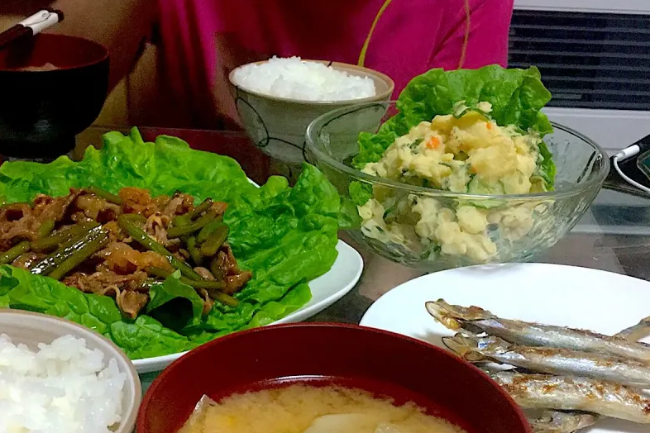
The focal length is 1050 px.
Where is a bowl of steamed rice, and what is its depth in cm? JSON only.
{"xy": [300, 100], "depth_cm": 75.7}
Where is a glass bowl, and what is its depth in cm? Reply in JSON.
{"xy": [451, 213], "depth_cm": 66.6}
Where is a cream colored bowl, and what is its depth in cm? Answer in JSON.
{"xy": [297, 115], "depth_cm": 76.5}
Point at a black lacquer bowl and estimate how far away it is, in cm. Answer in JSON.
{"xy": [30, 91], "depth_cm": 71.4}
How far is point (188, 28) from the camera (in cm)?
103.6
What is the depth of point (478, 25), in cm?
105.4
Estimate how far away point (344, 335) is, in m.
0.54
